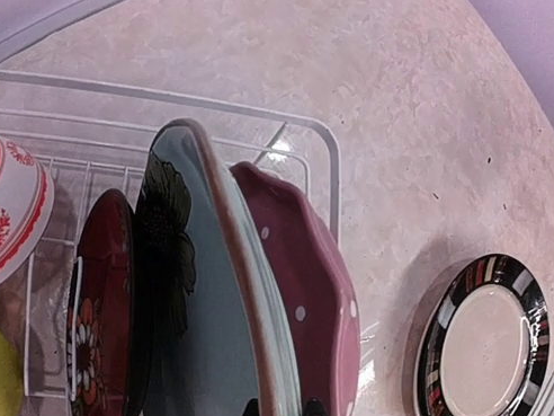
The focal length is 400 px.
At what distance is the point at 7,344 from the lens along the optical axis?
7.33 inches

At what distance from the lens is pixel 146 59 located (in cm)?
33.4

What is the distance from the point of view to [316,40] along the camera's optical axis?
1.358 feet

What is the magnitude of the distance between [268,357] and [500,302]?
419 millimetres

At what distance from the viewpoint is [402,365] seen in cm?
36.0

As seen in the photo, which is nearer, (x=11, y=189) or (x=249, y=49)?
(x=11, y=189)

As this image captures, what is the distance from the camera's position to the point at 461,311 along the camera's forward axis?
368 mm

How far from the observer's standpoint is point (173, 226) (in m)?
0.144

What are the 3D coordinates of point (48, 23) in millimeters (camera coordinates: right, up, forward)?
(-216, 177, 308)

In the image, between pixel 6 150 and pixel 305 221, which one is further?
pixel 6 150

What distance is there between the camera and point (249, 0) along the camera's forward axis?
0.393 m

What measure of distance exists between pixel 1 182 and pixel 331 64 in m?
0.344

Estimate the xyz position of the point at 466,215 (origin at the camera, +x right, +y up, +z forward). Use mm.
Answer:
(227, -9, 440)

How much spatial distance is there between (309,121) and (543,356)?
0.418 meters

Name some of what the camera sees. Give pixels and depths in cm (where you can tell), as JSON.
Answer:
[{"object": "pink dotted plate", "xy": [305, 272], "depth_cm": 15.3}, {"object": "upright pale blue plate", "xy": [208, 341], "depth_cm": 12.3}, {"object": "red floral plate", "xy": [101, 328]}, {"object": "rack", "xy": [141, 95], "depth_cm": 20.9}]

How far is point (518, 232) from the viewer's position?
18.79 inches

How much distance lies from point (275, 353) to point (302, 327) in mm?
70

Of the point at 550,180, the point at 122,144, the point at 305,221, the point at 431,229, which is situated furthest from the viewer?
the point at 550,180
